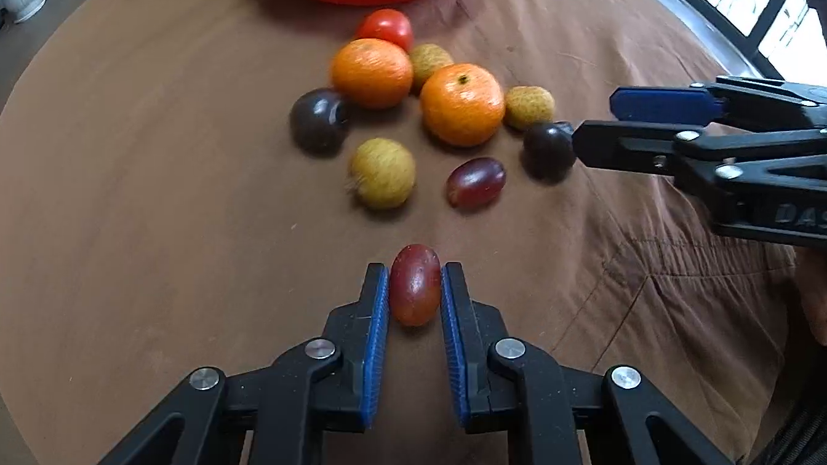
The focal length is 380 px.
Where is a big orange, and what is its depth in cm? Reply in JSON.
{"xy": [461, 99], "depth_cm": 16.1}
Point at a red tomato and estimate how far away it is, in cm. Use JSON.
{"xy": [386, 24], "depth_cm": 19.3}
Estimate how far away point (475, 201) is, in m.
0.156
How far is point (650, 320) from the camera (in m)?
0.136
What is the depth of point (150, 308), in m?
0.120
